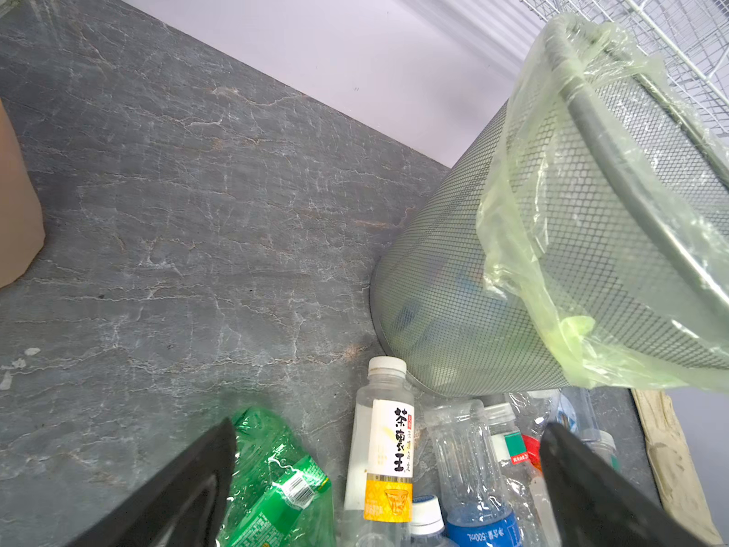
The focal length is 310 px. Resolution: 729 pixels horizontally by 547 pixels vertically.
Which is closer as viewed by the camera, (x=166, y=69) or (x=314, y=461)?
(x=314, y=461)

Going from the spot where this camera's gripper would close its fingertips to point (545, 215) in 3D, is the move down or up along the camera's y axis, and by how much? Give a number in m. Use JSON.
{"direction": "up", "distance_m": 0.079}

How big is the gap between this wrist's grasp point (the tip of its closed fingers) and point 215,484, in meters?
0.046

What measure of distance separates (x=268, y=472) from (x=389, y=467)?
0.321ft

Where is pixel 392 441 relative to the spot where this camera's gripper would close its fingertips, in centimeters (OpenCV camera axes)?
(2.1, 8.8, 17.6)

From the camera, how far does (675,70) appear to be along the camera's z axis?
264mm

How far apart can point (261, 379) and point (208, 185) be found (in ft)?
0.692

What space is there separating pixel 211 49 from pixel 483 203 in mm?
456

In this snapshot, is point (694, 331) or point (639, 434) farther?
point (639, 434)

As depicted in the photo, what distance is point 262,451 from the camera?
245 mm

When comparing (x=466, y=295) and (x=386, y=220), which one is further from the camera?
(x=386, y=220)

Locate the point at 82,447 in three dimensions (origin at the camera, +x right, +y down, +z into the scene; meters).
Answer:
(-0.203, 0.117, 0.234)

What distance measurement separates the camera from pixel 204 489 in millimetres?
85

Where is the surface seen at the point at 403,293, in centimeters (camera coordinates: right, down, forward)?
(4.1, 1.9, 31.6)

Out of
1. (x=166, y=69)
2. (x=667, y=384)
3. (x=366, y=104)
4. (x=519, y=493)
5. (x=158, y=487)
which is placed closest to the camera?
(x=158, y=487)

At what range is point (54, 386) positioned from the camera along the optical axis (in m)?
0.241

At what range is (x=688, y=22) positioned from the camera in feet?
1.189

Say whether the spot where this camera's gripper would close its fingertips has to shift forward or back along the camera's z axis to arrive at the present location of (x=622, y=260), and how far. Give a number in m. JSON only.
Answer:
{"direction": "forward", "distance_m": 0.046}

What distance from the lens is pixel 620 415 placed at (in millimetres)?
513

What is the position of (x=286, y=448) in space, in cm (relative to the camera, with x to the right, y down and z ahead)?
(-6.4, 13.5, 25.9)

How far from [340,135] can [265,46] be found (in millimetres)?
149

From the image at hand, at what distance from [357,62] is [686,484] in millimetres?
835

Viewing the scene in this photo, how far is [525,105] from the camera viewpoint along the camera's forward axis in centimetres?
17.7

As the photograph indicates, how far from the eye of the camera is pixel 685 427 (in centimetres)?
60.0

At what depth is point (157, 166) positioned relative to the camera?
34.0cm

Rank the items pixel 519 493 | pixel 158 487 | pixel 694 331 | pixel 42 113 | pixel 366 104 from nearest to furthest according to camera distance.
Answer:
1. pixel 158 487
2. pixel 694 331
3. pixel 42 113
4. pixel 519 493
5. pixel 366 104

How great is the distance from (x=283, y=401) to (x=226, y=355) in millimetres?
67
